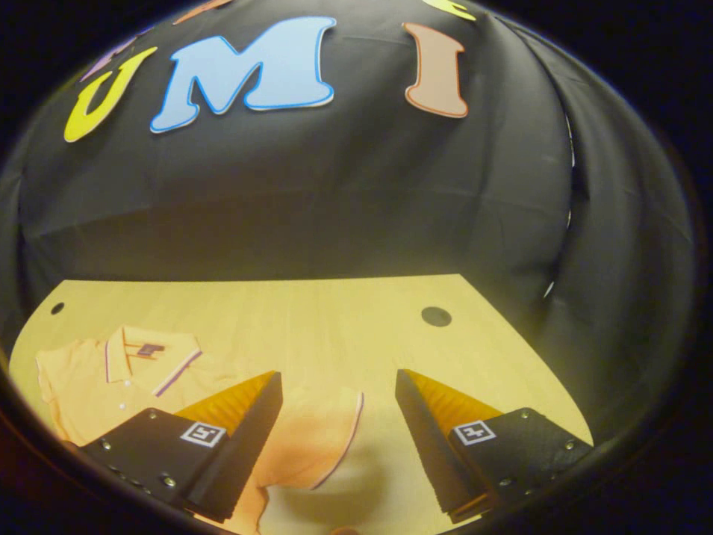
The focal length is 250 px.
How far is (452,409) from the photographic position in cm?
9.0

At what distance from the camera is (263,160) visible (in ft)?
1.108

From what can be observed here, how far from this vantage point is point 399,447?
0.571ft

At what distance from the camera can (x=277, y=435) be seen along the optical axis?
0.176 m

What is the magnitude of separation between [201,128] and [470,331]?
0.598 metres

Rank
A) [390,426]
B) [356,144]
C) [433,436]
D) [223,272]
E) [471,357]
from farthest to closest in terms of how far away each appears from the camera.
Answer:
1. [223,272]
2. [356,144]
3. [471,357]
4. [390,426]
5. [433,436]

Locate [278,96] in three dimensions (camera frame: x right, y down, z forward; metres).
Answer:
(-0.123, -0.328, 0.285)

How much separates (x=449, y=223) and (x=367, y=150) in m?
0.228

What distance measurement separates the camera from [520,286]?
1.614 ft

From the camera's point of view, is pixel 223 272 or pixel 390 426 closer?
pixel 390 426

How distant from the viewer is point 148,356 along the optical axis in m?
0.214

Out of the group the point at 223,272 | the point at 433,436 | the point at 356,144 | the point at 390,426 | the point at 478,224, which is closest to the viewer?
the point at 433,436

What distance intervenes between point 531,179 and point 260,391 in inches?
23.90

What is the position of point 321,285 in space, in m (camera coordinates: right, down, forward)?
(-0.065, 0.038, 0.438)

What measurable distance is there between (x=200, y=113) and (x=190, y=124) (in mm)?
30

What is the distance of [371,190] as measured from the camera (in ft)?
1.314

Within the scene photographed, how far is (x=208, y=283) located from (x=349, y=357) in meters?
0.324

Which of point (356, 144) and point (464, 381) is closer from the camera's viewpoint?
point (464, 381)

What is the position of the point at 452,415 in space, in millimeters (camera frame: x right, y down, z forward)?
(47, 77, 84)

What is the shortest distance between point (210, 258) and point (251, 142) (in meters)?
0.255

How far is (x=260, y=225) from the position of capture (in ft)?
1.280

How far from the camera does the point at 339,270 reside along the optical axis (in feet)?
1.527

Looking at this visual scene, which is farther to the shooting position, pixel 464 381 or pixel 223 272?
pixel 223 272
